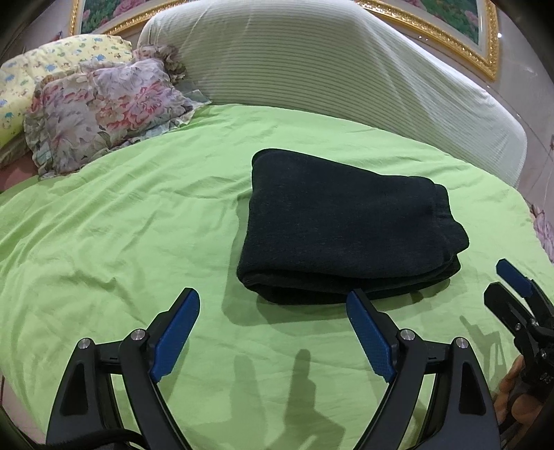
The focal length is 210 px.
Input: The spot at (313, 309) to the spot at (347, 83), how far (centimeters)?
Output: 53.5 cm
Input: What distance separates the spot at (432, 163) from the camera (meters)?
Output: Estimated at 0.411 m.
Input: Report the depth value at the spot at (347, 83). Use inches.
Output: 16.8 in or so.
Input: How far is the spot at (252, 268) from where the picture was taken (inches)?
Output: Its depth is about 5.9 in.
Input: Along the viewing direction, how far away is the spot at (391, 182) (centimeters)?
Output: About 20.6 cm from the camera.
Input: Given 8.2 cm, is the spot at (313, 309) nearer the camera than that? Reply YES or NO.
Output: NO
